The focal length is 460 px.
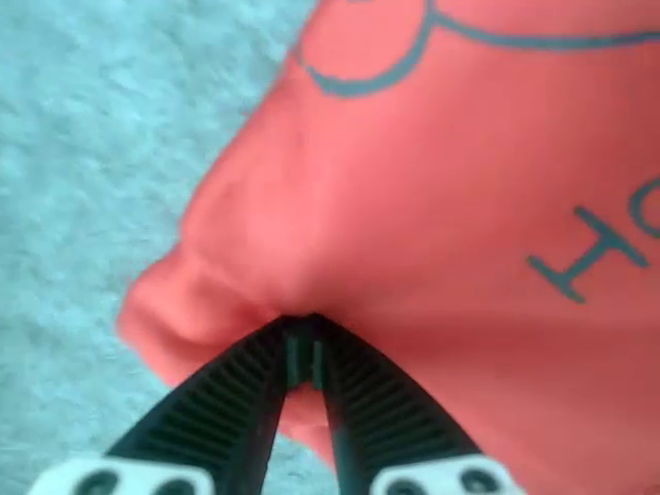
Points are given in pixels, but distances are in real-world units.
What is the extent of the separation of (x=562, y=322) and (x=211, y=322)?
92 mm

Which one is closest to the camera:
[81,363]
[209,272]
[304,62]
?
[304,62]

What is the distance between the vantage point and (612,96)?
94 millimetres

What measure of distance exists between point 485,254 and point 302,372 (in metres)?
0.055

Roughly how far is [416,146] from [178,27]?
0.054 m

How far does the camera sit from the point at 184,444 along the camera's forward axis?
8.2 centimetres

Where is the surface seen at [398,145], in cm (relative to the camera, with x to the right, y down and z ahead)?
(1.3, -2.2, 10.0)

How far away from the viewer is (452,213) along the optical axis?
0.350 ft

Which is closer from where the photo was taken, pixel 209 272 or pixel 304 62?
pixel 304 62

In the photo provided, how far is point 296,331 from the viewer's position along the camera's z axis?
0.393 ft

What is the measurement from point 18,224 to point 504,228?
12.1cm

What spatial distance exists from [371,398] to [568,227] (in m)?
0.059

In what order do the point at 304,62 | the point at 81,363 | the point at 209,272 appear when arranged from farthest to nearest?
1. the point at 81,363
2. the point at 209,272
3. the point at 304,62

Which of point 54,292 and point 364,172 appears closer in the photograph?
point 364,172

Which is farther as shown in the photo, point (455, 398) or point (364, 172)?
point (455, 398)

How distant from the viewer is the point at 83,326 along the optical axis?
0.136m

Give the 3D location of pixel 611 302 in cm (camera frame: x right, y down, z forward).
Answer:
(6.7, 1.4, 11.6)

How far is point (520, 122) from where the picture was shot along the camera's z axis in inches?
3.75

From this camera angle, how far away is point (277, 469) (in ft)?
0.546

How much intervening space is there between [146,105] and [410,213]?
6.3 centimetres

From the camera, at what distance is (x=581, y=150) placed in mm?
97

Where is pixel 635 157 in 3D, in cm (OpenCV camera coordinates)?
(6.2, -1.9, 9.8)

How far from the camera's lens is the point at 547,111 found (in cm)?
9.4
